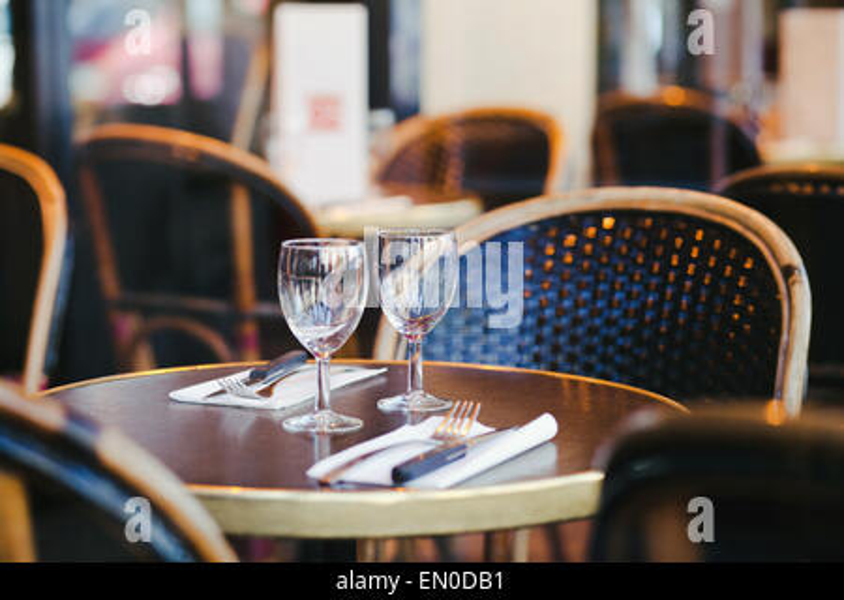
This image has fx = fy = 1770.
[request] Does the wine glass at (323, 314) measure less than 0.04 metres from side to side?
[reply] no
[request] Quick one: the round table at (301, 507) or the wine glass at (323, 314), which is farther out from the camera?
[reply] the wine glass
